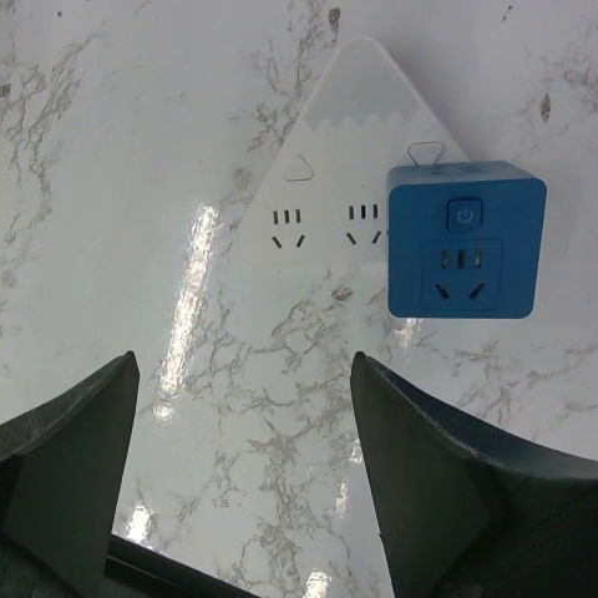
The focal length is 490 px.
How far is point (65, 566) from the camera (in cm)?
9.1
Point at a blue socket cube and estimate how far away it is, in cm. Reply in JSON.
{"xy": [466, 256], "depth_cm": 19.9}
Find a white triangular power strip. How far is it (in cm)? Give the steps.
Pixel: (334, 175)
Edges: (308, 263), (413, 86)
Span in the image = sqrt((413 - 308)**2 + (263 - 86)**2) = 206 px
Actual span ~ 10.4 cm
Distance from the camera = focal length * actual span / span in the image = 490 * 10.4 / 206 = 24.7 cm
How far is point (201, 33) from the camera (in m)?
0.304
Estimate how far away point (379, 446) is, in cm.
11.9
